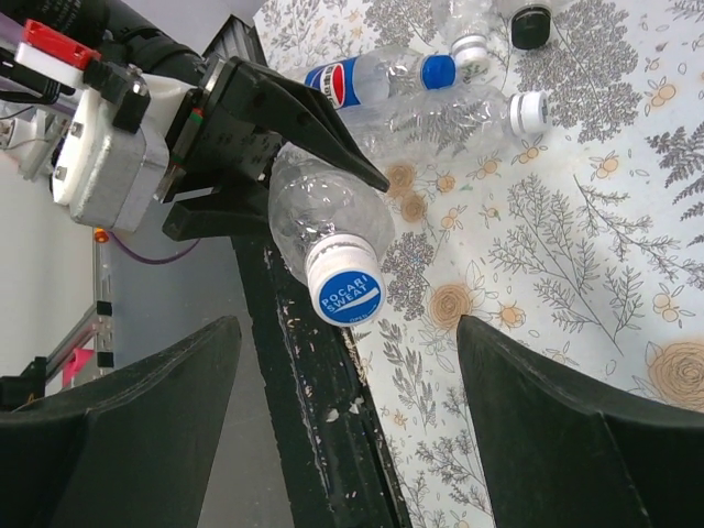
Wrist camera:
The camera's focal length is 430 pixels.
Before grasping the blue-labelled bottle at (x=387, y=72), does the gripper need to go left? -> no
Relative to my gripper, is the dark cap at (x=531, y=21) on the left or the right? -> right
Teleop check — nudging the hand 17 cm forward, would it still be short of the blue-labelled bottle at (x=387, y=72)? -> yes
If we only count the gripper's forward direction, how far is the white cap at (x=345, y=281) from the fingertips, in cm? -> 2.0 cm
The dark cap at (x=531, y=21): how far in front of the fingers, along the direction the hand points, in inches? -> 11.6 in
